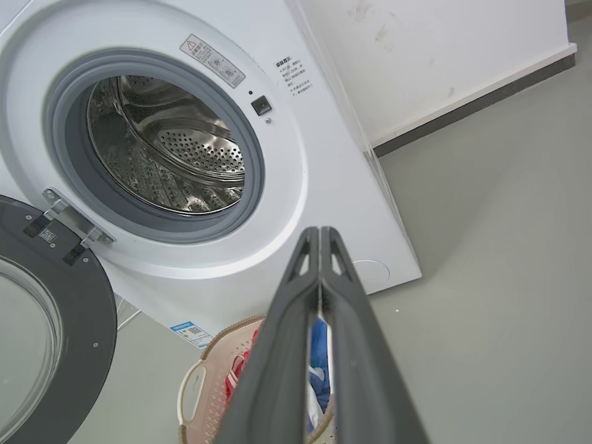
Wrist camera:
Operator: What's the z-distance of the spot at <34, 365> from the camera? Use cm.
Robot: 49.2 cm or so.
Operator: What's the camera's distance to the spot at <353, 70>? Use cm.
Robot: Looks like 92.1 cm.
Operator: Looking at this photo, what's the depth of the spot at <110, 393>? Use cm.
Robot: It's roughly 96.9 cm from the lens.
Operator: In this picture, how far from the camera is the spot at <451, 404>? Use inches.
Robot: It's 18.5 in away.
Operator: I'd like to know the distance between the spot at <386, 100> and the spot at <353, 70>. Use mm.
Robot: I'd say 146 mm.
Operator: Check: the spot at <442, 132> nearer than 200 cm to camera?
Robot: yes
